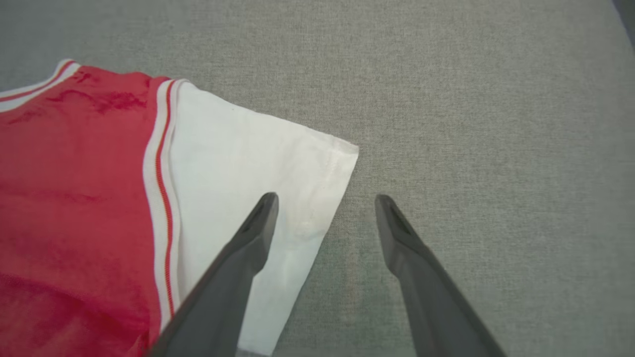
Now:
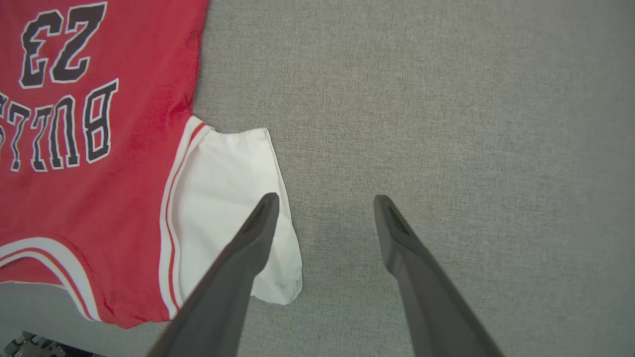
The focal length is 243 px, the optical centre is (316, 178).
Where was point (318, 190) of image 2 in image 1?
[340, 287]
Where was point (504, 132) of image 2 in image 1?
[546, 191]
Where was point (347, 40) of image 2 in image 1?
[354, 97]
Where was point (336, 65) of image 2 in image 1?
[344, 127]
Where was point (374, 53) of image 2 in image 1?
[387, 110]
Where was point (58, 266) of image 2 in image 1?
out of view
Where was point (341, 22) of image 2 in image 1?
[344, 77]
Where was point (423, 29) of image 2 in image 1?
[438, 81]
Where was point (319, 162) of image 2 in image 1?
[338, 250]
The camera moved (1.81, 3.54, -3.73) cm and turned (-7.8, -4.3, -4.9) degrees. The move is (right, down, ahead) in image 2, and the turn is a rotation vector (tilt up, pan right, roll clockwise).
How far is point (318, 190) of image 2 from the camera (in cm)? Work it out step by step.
Same point in image 1: (340, 287)
Lens distortion: small
Corrected for the turn = (340, 287) rotated by (7.8, 4.3, 4.9) degrees = (349, 252)
Shift in y = 252 - 190 = 62 px
Pixels from centre = 252 - 178 = 74 px
Depth = (focal length · move down - pixels from centre · move ahead) / shift = (243 · 3.54 - 74 · (-3.73)) / 62 = (860.22 - (-276.02)) / 62 = 1136.24 / 62 = 18.3 cm
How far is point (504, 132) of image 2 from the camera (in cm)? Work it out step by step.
Same point in image 1: (546, 191)
Lens distortion: too large to triangulate
Depth by eye ≈ 17.7 cm
